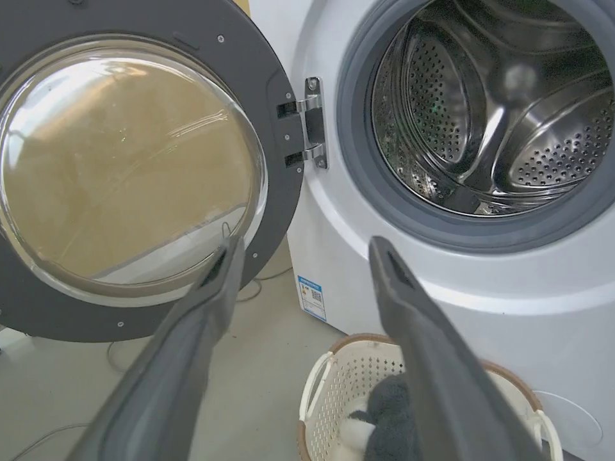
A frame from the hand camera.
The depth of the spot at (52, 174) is 0.316 meters.
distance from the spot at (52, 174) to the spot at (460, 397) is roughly 0.403 meters
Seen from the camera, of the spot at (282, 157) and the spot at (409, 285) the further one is the spot at (282, 157).
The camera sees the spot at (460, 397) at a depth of 0.062 meters.
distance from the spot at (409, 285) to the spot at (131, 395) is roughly 0.072 meters
